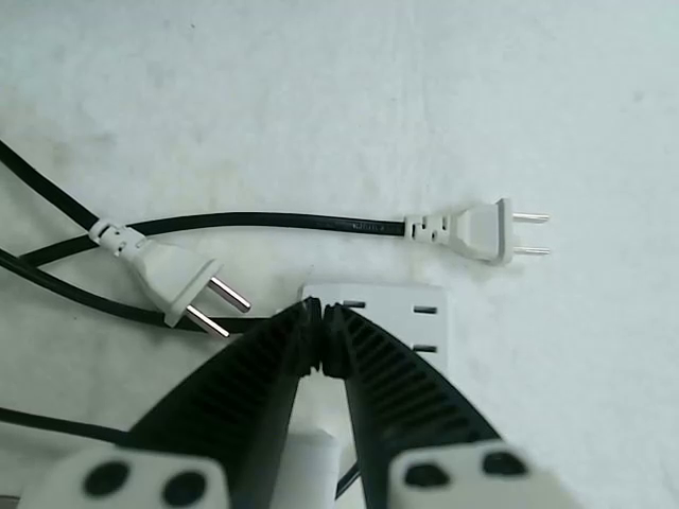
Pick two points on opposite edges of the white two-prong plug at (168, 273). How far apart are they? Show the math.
Physical size ≈ 1.9 cm
Endpoints: (156, 306), (178, 247)
Size in the image = √((178 - 156)² + (306 - 247)²) = 63 px
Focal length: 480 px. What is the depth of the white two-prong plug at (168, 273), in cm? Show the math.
Distance from the camera = focal length · physical size / size in the image = 480 · 1.9 / 63 = 14.5 cm
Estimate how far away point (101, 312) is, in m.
0.157
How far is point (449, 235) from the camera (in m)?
0.177
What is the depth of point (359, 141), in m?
0.189
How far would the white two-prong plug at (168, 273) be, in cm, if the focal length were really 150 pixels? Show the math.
Distance from the camera = focal length · physical size / size in the image = 150 · 1.9 / 63 = 4.5 cm
